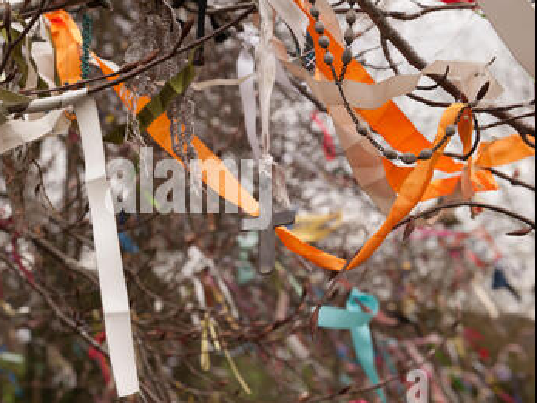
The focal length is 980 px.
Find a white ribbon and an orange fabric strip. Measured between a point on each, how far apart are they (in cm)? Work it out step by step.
White ribbon: at (108, 252), depth ≈ 86.9 cm
Orange fabric strip: at (377, 116), depth ≈ 92.2 cm
Gap in the image plane ≈ 27.7 cm
Depth gap = 92.2 - 86.9 = 5.3 cm
Straight-line distance = √(gap in the image plane² + depth gap²) = √(27.7² + 5.3²) = 28.2 cm
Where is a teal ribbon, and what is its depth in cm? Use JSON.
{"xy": [358, 332], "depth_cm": 137.0}
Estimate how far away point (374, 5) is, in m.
0.94
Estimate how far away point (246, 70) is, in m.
1.13
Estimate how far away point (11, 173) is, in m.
1.04
